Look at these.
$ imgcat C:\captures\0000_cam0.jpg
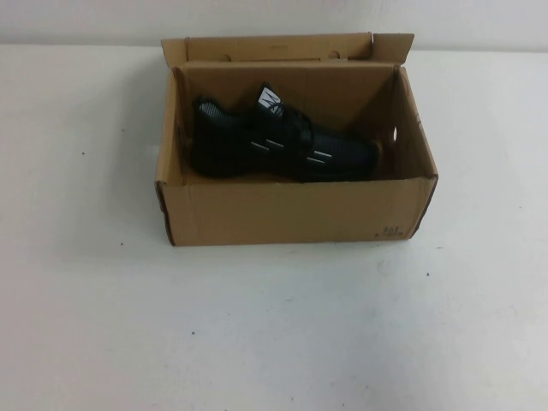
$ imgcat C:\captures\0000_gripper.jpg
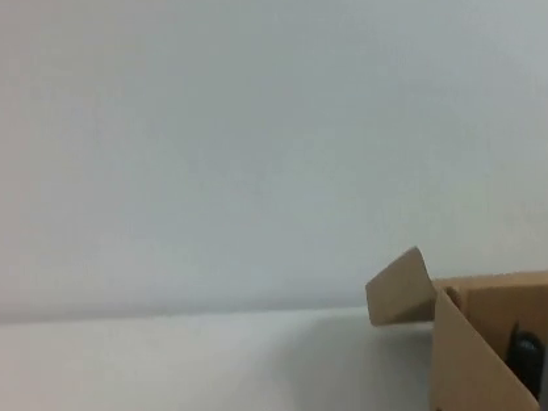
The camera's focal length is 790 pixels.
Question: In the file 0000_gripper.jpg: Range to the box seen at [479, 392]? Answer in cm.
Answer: 50.8 cm.

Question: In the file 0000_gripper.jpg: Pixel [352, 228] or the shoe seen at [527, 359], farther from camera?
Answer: Pixel [352, 228].

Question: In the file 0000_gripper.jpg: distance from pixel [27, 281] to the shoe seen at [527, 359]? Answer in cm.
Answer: 50.5 cm.

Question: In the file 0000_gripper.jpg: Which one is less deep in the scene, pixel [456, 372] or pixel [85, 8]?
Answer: Pixel [456, 372].

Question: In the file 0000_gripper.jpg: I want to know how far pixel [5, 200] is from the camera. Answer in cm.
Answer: 78.3 cm.

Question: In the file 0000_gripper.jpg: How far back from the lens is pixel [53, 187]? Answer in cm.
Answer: 78.2 cm.

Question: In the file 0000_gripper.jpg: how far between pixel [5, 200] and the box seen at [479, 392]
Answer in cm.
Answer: 49.2 cm.

